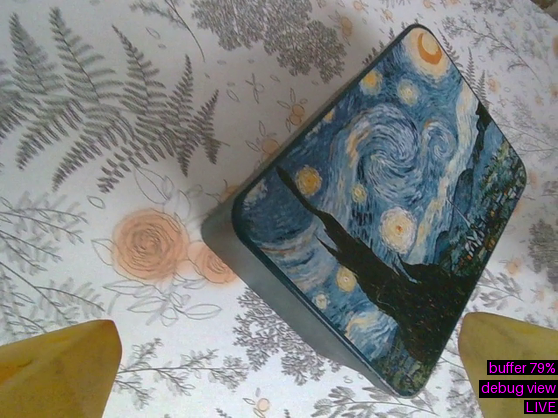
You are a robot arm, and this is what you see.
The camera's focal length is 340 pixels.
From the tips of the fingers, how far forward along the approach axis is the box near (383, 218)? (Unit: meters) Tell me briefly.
Estimated 0.078 metres.

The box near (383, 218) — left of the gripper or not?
no

